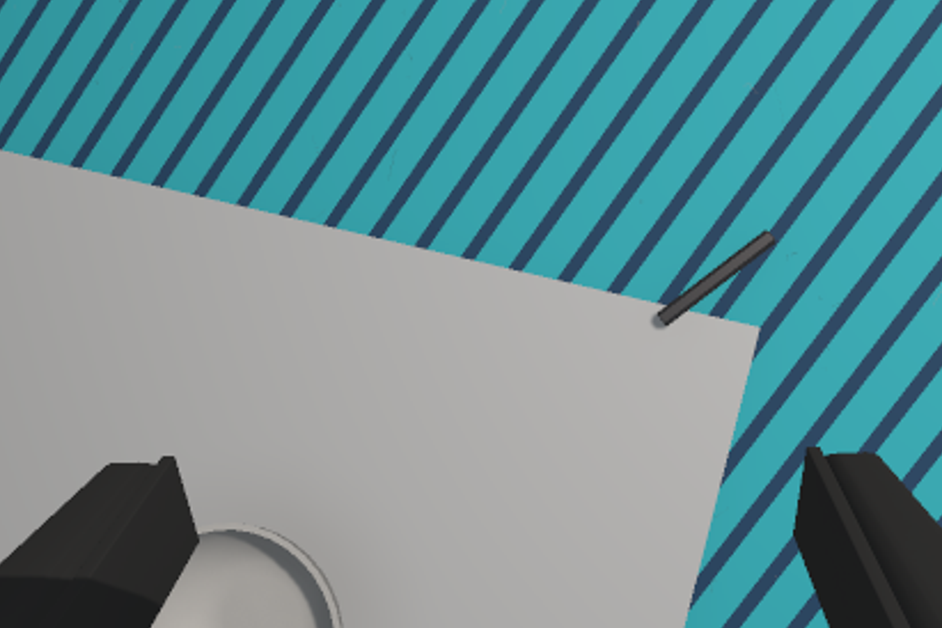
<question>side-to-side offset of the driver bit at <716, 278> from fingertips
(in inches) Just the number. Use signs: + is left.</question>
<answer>-3.1</answer>
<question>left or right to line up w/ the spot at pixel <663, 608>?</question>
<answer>right</answer>
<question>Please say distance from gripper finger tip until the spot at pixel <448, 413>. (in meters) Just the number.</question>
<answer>0.265</answer>
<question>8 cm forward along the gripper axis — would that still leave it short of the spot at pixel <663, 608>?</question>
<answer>yes</answer>
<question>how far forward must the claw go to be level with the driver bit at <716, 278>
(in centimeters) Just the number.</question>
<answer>23.5</answer>
